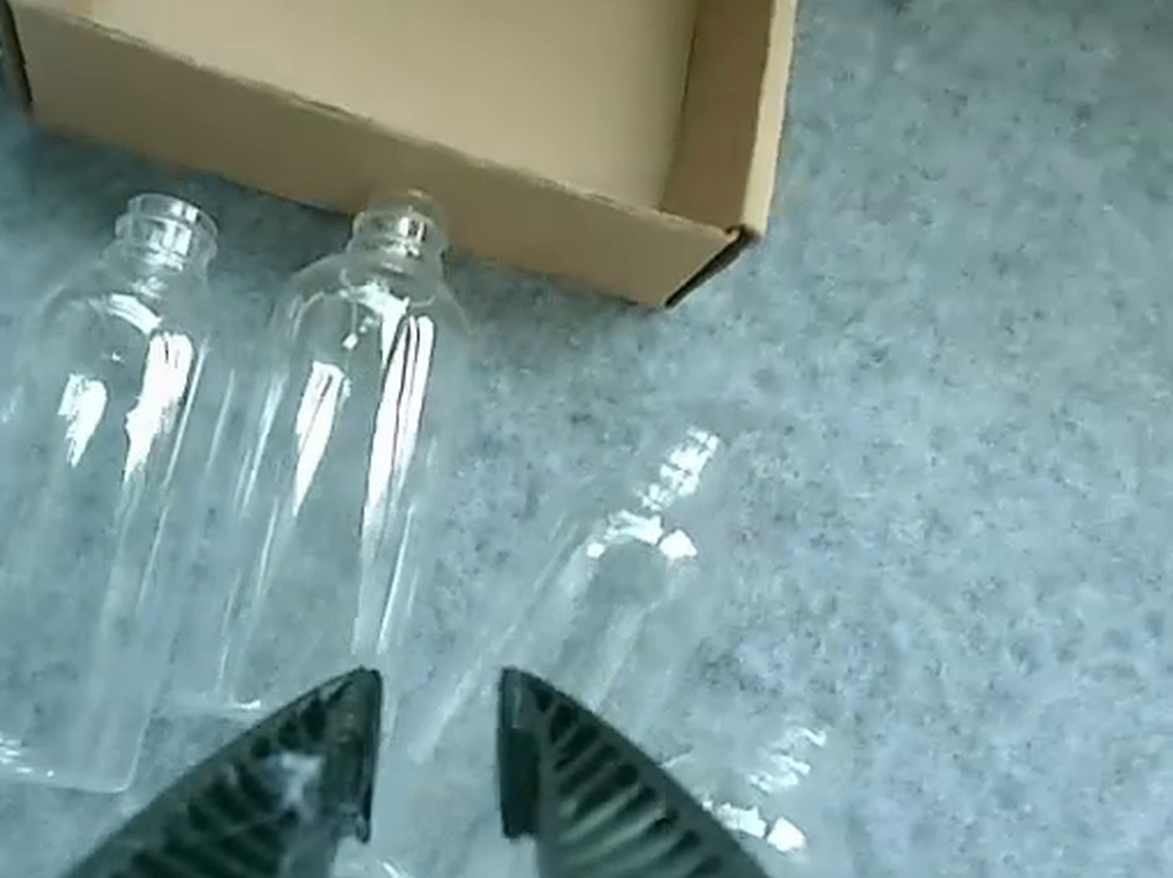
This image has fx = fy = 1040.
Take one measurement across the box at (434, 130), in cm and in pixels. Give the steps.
Real size ≈ 15.1 cm
Opposite edges: (63, 130), (782, 130)
Size in the image = 782 − 63 = 719 px
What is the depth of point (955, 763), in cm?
24.3
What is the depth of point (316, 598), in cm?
21.4
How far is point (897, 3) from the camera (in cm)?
29.2
